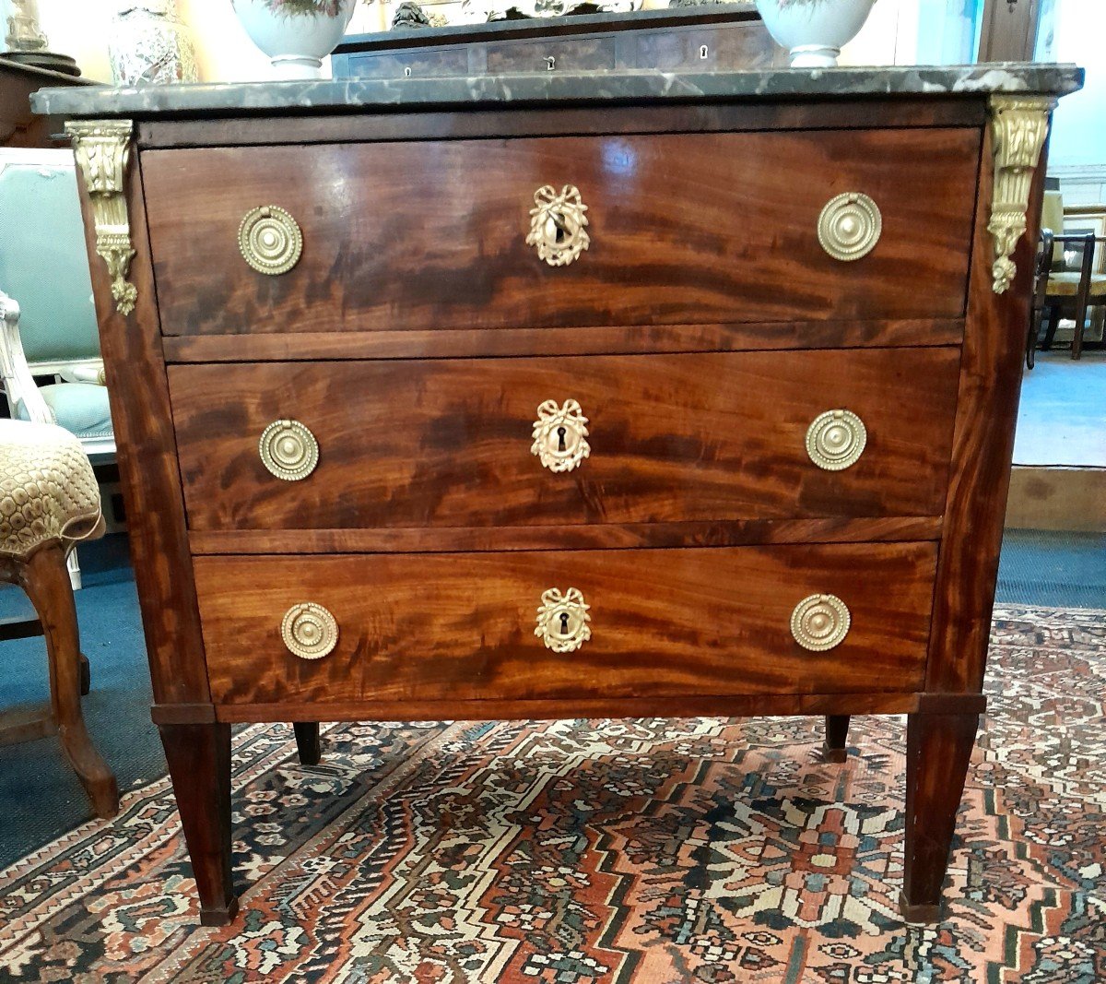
Could you tell me how long the top drawer at (634, 228) is in the real world? Round it. 0.7m.
what depth is the bottom drawer at (515, 598) at
Round it. 1.3m.
In the real world, how long is the mahogany commode? Round it. 0.8m.
How far off is the mahogany commode from whoever took this picture? Round it. 1.3m.
